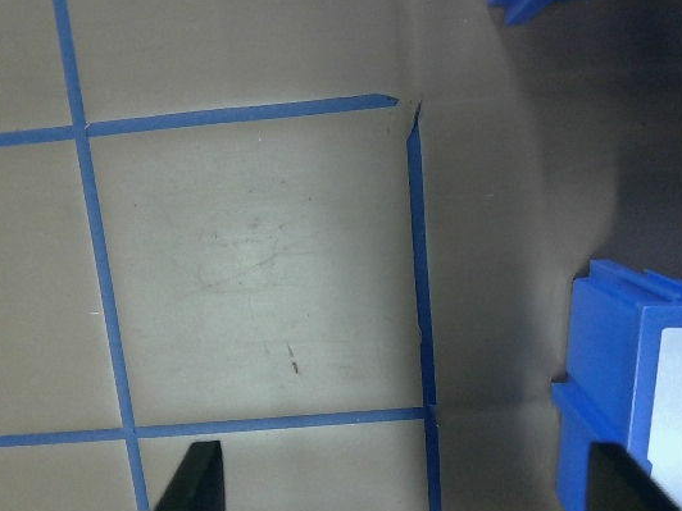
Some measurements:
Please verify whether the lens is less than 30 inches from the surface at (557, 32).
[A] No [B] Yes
[B]
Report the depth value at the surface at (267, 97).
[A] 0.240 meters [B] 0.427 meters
[B]
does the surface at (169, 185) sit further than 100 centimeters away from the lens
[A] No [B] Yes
[A]
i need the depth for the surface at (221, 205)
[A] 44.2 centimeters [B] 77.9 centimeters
[A]
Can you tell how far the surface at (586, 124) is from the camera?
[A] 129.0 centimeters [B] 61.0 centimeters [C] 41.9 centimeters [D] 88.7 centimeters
[C]
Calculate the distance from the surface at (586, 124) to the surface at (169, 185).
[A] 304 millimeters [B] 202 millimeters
[A]
